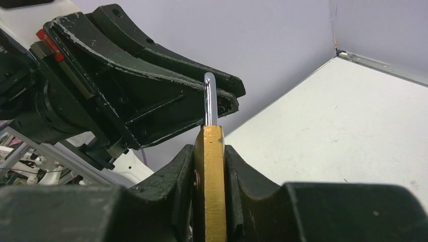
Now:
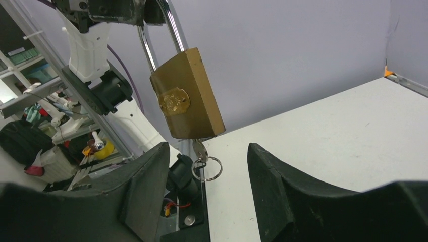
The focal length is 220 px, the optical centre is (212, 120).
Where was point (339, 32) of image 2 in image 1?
[290, 27]
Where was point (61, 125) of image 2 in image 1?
[39, 181]
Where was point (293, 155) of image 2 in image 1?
[282, 153]
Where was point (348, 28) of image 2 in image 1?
[297, 22]
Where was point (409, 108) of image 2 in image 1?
[365, 84]
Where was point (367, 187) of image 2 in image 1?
[351, 168]
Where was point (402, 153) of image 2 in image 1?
[370, 128]
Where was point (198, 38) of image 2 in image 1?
hidden
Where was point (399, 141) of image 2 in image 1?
[365, 117]
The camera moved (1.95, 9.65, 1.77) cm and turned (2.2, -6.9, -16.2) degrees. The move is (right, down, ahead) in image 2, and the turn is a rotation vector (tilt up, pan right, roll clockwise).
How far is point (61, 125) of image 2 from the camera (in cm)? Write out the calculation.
Match in image 1: (39, 181)
Lens distortion: small
With the camera's turn undone = (39, 181) rotated by (-2.2, 6.9, 16.2) degrees = (67, 141)
Shift in y = 141 - 125 = 16 px
Pixels from centre = 141 - 120 = 21 px
Depth = (focal length * move down - pixels from centre * move ahead) / shift = (220 * 9.65 - 21 * 1.77) / 16 = (2123 - 37.17) / 16 = 2085.83 / 16 = 130.4 cm
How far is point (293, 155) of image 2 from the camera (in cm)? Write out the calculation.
Match in image 1: (282, 153)
Lens distortion: small
With the camera's turn undone = (282, 153) rotated by (-2.2, 6.9, 16.2) degrees = (299, 186)
Shift in y = 186 - 155 = 31 px
Pixels from centre = 186 - 120 = 66 px
Depth = (focal length * move down - pixels from centre * move ahead) / shift = (220 * 9.65 - 66 * 1.77) / 31 = (2123 - 116.82) / 31 = 2006.18 / 31 = 64.7 cm
